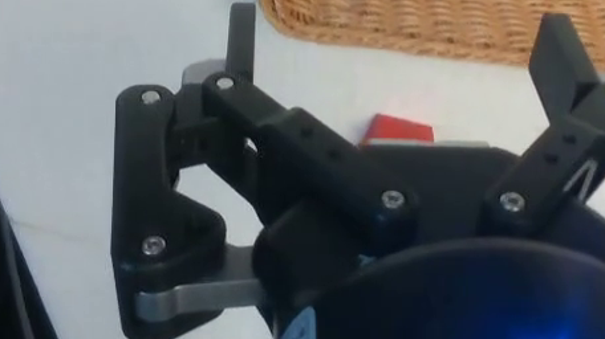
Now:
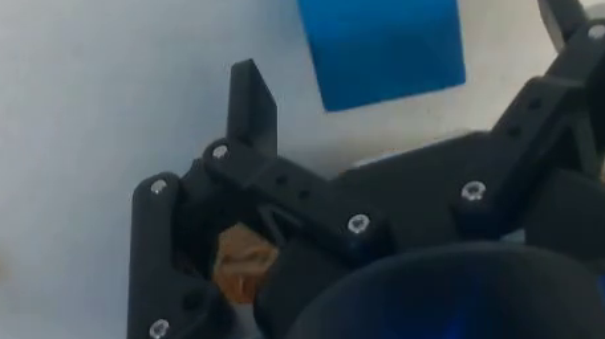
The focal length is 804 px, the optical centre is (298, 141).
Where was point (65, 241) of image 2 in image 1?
out of view
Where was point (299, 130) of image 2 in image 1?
out of view
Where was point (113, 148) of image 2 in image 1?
out of view
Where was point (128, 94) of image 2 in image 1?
out of view
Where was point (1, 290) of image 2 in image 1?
out of view
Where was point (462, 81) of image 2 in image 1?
out of view
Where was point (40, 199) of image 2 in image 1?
out of view
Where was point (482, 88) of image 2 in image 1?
out of view
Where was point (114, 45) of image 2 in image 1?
out of view
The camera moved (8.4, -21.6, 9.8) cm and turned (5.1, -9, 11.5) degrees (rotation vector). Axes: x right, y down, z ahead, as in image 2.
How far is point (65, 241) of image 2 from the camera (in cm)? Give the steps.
In image 1: out of view, so can't triangulate
Depth by eye ≈ 37.8 cm
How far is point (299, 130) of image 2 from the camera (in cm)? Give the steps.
In image 1: out of view, so can't triangulate
Depth by eye ≈ 34.0 cm
